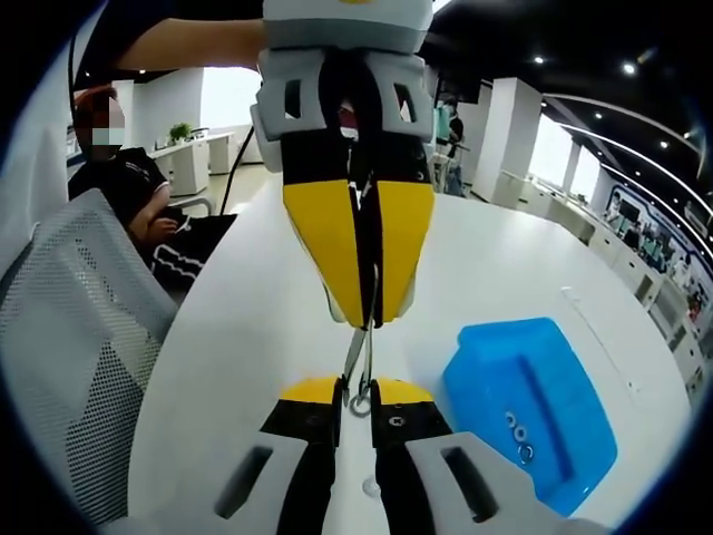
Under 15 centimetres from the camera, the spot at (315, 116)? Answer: Yes
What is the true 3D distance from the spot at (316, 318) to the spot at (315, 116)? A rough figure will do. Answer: Approximately 18 centimetres
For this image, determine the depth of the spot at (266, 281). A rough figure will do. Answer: Approximately 25 centimetres
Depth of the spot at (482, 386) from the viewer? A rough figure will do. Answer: Approximately 12 centimetres
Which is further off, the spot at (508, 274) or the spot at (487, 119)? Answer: The spot at (487, 119)
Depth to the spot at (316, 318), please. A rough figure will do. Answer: Approximately 22 centimetres
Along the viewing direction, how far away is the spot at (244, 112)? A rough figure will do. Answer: Approximately 315 centimetres
